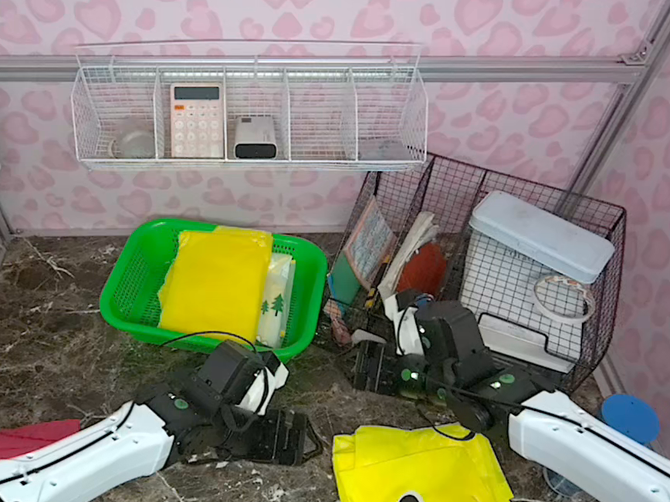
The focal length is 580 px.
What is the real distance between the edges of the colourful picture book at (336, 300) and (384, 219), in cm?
20.7
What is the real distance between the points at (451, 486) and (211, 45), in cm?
79.8
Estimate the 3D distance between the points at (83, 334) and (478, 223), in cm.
72.1
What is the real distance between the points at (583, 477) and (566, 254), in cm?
44.8
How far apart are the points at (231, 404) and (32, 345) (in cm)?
53.6
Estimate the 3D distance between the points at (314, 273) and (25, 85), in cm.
61.2
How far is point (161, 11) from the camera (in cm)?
92.4
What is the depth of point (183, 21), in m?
0.932
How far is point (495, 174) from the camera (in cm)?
98.2
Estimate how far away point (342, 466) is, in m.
0.885
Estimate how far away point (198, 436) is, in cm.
61.4
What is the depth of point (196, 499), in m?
0.875
